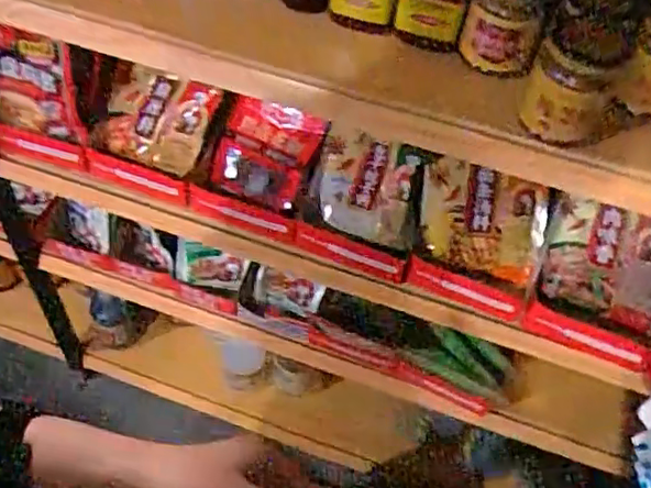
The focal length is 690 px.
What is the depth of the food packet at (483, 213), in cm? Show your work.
Endpoints: (419, 204), (543, 239)
Actual span ≈ 16.3 cm
Apparent span = √((543 − 419)² + (239 − 204)²) = 129 px
Distance from the camera = focal length × actual span ÷ apparent span = 690 × 16.3 ÷ 129 = 87.2 cm
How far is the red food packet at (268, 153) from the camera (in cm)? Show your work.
Endpoints: (285, 105), (247, 201)
Actual span ≈ 14.0 cm
Apparent span = √((285 − 247)² + (201 − 105)²) = 103 px
Distance from the camera = focal length × actual span ÷ apparent span = 690 × 14.0 ÷ 103 = 93.8 cm
